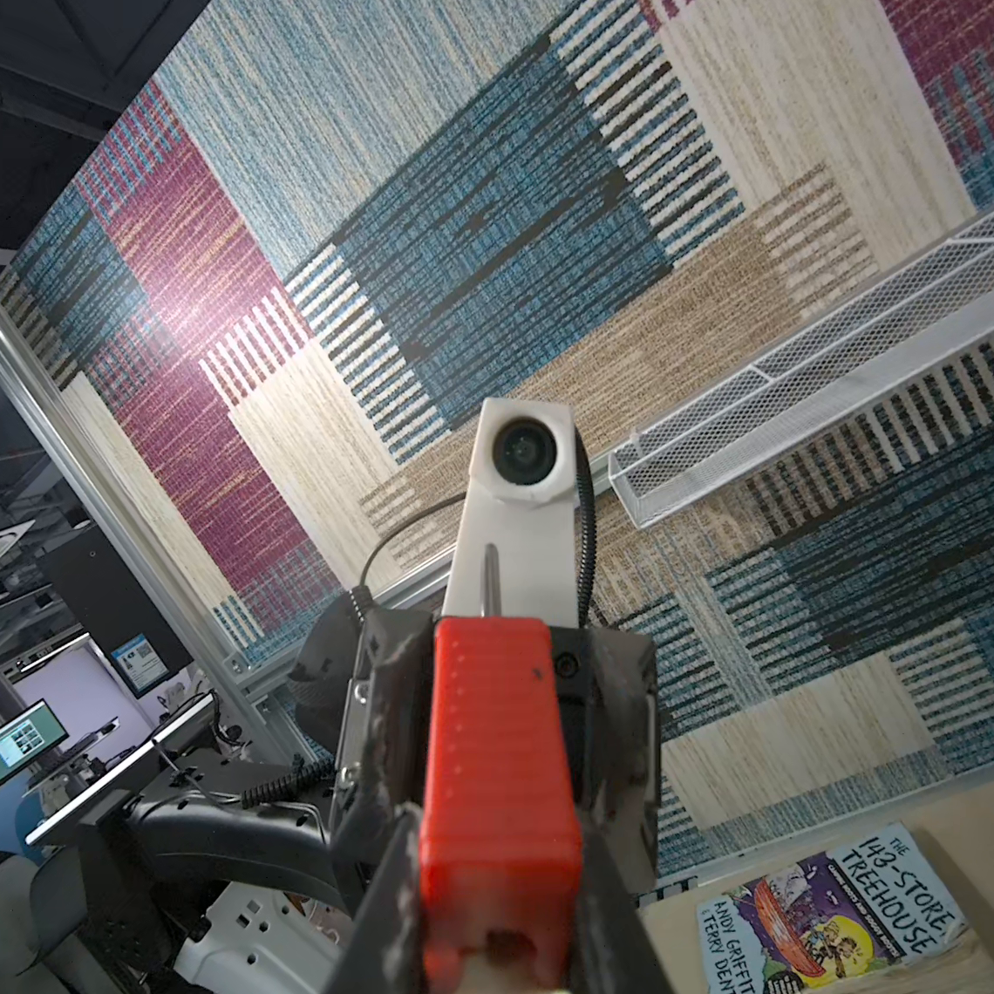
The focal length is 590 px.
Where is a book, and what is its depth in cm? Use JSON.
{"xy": [839, 942], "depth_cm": 44.5}
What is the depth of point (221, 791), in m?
0.35
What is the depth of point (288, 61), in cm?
54.6
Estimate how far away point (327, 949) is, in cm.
39.0
